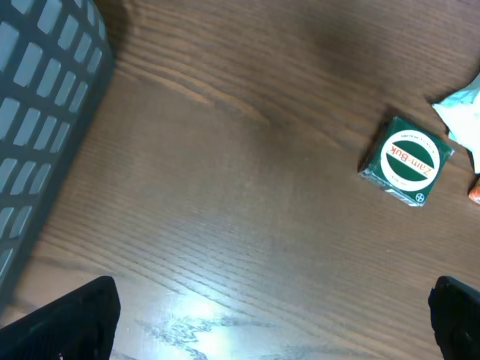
**Question:** How far are the teal packet at x=403, y=166 and the grey basket at x=32, y=61 from each other? [metres]
**Answer:** 0.291 meters

**Question:** More than 0.15 meters wide: is that true of the teal packet?
**Answer:** no

**Question:** Please compare the teal packet and the grey basket and say which is nearer to the camera.
**Answer:** the grey basket

